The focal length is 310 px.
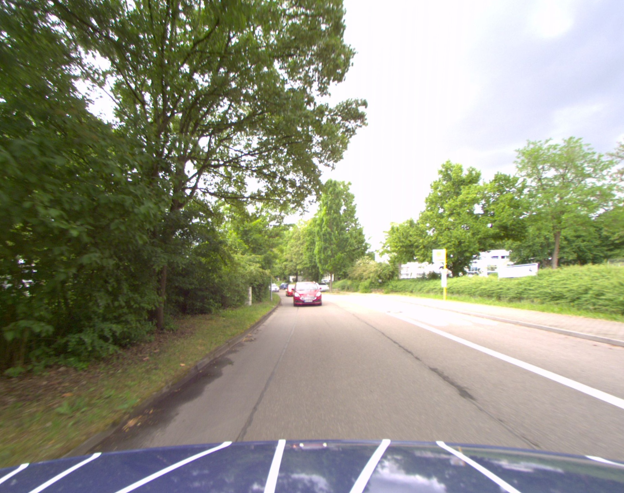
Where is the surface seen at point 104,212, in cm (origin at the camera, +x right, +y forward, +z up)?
(-249, 352, 41)

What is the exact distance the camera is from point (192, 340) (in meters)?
7.47

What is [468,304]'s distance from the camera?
18.1 meters

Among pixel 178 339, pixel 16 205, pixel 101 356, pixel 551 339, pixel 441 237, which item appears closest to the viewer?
pixel 16 205

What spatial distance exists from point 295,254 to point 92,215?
186 feet

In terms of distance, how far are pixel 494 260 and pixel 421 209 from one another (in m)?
60.4

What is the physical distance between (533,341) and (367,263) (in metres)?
32.5

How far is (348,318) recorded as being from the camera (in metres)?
13.7

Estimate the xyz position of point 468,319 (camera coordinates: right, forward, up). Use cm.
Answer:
(608, 1259, -296)

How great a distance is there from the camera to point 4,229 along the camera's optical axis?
2756 mm

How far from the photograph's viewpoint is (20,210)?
3054 millimetres

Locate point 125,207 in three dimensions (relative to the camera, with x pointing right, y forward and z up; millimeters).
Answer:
(-2443, 3867, 502)

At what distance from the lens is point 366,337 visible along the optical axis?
899cm

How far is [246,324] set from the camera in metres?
10.5

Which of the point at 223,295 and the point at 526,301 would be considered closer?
the point at 223,295

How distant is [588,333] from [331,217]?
3127 cm

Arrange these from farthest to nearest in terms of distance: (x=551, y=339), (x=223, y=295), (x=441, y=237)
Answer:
1. (x=441, y=237)
2. (x=223, y=295)
3. (x=551, y=339)

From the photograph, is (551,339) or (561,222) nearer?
(551,339)

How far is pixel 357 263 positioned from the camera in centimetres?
4810

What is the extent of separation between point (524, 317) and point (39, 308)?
14.4 meters

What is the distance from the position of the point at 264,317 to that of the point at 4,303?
33.1ft

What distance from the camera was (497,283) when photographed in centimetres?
1821

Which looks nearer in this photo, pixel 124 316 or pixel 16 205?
pixel 16 205
